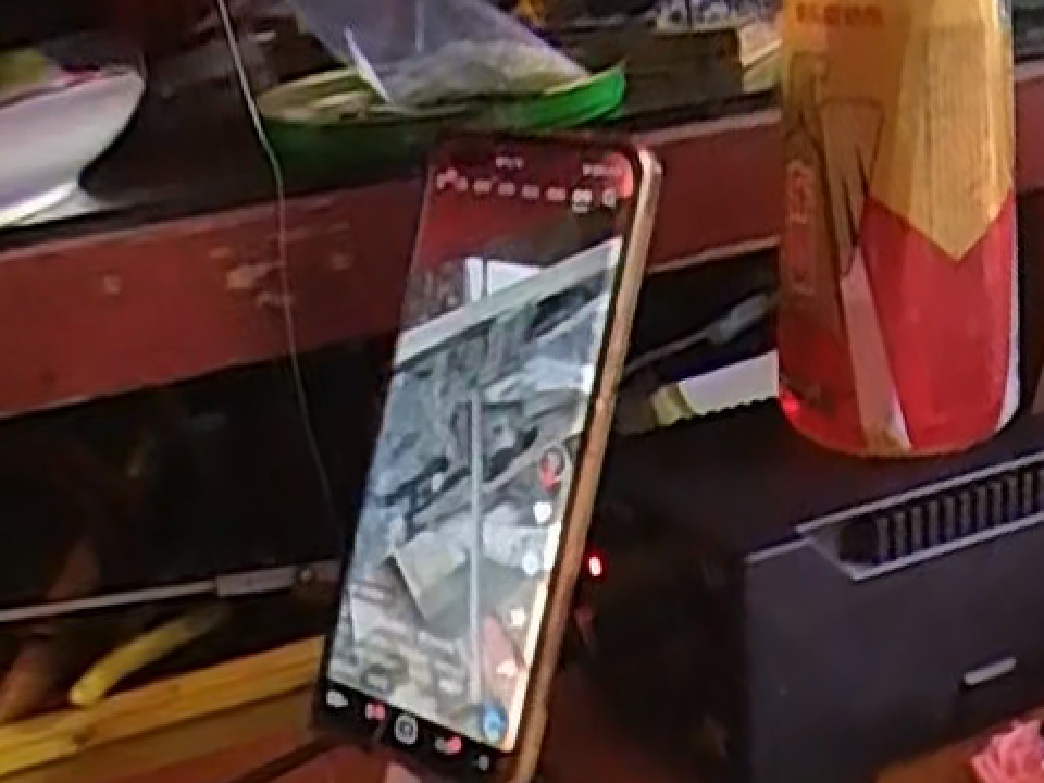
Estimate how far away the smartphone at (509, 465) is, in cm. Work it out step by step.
Opposite edges: (556, 133), (418, 765)
Real size parallel to the image plane ≈ 16.8 cm
Size in the image = √((556 − 418)² + (765 − 133)²) = 647 px
Focal length ≈ 1510 px
Depth = focal length × real size ÷ size in the image = 1510 × 16.8 ÷ 647 = 39.2 cm
